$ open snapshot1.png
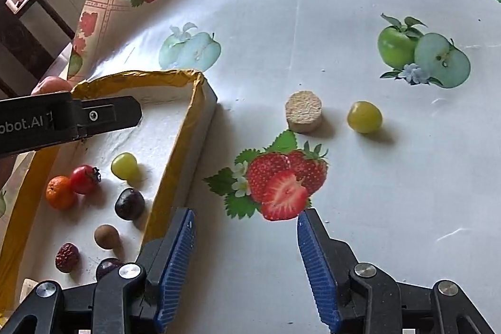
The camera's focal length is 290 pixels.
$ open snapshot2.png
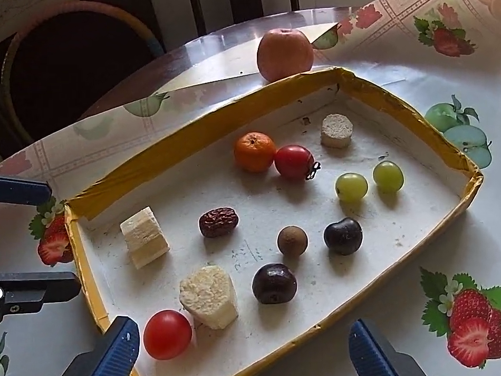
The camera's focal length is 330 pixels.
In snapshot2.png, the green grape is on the right.
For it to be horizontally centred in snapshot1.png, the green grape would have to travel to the right.
